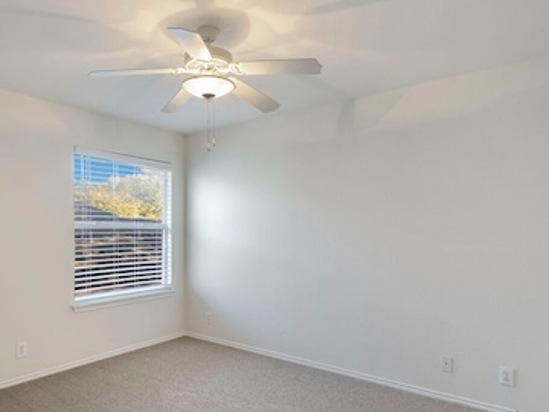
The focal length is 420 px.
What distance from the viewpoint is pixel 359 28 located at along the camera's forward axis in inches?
98.2

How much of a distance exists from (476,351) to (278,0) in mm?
2721

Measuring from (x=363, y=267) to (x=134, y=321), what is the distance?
7.84ft

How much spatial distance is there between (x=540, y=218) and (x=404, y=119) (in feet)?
3.90

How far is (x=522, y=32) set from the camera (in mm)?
2638

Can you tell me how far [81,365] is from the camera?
373cm

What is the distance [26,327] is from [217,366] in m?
1.69

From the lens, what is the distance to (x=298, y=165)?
4094 millimetres

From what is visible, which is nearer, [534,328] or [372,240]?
[534,328]

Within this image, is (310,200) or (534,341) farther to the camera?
(310,200)

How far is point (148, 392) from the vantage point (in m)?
3.18

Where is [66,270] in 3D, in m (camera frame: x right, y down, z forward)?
(-1.90, 0.59, 3.69)

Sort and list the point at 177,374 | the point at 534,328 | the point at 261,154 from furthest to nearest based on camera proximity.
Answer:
the point at 261,154, the point at 177,374, the point at 534,328

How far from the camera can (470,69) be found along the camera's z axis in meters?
3.18

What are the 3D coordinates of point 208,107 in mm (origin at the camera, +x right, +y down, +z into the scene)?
(-633, -908, 3949)

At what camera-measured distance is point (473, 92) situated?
3.25 m

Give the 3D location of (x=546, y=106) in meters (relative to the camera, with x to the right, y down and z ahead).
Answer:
(1.76, -0.65, 2.98)

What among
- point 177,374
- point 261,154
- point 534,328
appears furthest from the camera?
point 261,154

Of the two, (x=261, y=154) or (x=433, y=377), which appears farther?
(x=261, y=154)

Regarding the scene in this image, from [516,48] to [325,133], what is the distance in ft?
5.08

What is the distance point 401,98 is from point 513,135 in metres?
0.85

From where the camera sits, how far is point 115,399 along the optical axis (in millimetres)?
3049

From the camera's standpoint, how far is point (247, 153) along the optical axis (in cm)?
443
